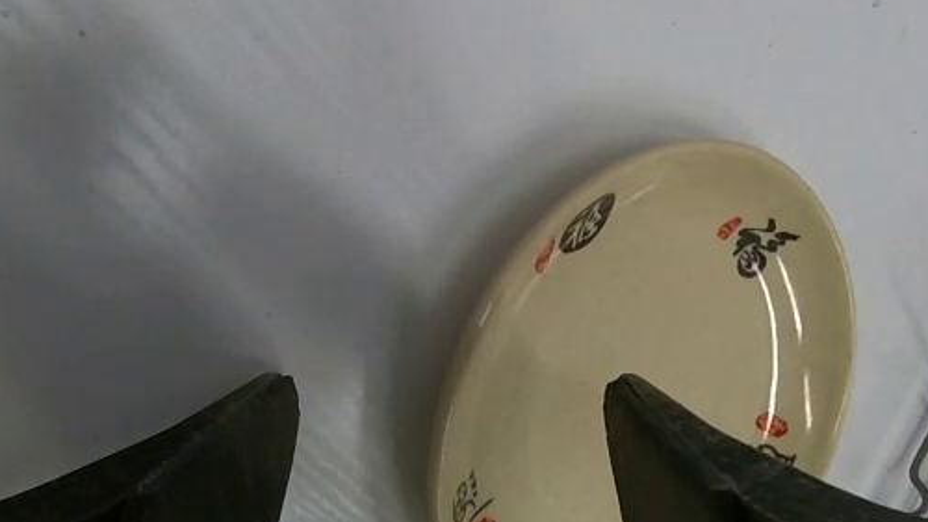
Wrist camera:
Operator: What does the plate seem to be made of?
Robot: It seems to be made of glazed ceramic.
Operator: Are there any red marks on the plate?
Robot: Yes, there are small red marks near its rim.
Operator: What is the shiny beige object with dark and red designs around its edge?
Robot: A plate.
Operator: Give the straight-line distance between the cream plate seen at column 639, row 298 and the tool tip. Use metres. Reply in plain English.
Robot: Approximately 0.07 meters.
